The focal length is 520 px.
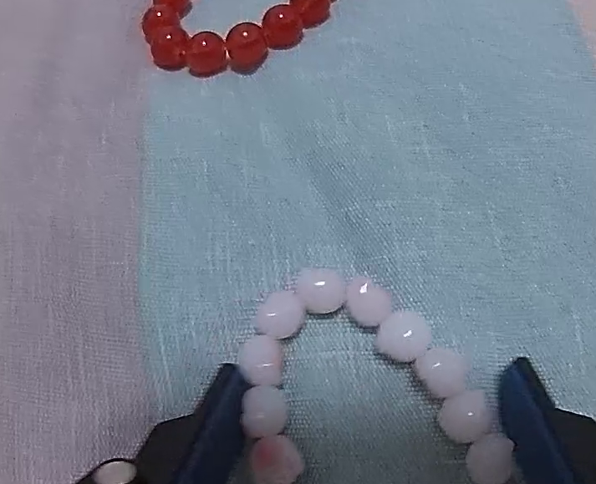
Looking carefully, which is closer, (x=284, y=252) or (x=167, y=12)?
(x=284, y=252)

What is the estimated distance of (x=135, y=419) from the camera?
11.5 centimetres

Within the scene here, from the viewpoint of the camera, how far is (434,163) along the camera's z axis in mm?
135

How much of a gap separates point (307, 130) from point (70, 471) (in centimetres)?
11.1

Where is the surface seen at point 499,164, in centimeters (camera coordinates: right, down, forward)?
(5.5, -2.2, 13.2)

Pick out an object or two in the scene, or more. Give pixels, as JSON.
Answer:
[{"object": "pale pink bead bracelet", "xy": [378, 447]}]

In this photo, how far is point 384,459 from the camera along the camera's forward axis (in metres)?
0.105

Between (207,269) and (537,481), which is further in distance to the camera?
(207,269)

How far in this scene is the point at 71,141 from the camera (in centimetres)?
15.1

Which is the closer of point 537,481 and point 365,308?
point 537,481

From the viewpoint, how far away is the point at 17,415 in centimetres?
11.8

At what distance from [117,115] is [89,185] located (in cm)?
2.5

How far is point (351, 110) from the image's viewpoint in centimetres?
14.5

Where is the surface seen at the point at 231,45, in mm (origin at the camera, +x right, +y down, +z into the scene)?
(-22, -62, 154)

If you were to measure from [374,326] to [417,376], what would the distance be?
0.015 meters

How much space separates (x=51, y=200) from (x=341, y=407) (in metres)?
0.103

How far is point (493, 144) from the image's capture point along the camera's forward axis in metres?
0.135

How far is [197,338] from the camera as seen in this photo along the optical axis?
0.399 ft
